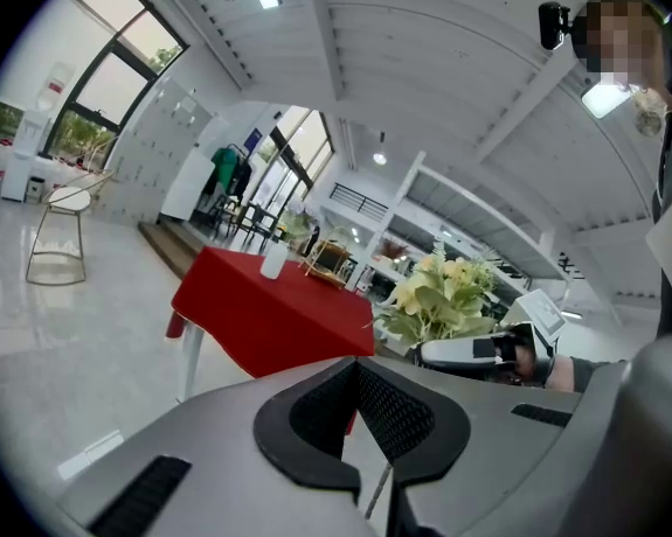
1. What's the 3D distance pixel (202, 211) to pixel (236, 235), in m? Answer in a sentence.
I get 0.89 m.
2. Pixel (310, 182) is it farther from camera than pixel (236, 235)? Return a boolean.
true
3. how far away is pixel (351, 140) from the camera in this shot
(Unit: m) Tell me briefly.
About 5.53 m.
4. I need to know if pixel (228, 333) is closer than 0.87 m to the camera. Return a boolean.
true
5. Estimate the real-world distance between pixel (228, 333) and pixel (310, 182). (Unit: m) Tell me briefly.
Just about 7.01 m.
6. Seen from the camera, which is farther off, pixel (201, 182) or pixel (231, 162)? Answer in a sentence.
Pixel (231, 162) is the farther one.
